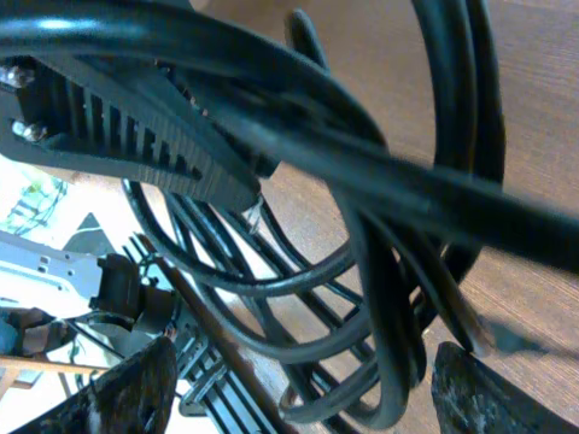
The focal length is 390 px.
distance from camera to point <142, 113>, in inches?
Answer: About 3.7 inches from the camera.
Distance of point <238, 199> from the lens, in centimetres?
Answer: Close to 10.8 centimetres.
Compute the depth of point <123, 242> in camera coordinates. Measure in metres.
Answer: 0.731 metres from the camera.
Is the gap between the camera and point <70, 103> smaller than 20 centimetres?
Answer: Yes
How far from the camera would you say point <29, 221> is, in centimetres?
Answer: The depth is 225.8 centimetres.
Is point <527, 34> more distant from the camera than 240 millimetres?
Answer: Yes
